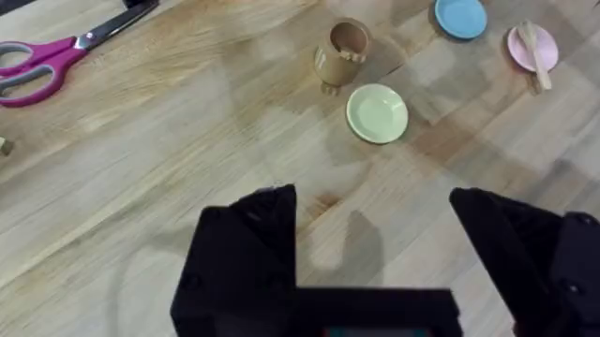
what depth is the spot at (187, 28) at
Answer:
Approximately 0.423 m.
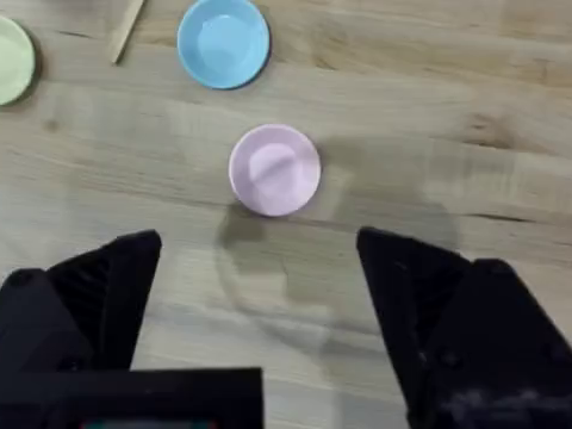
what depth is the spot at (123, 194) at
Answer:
Approximately 0.389 m.
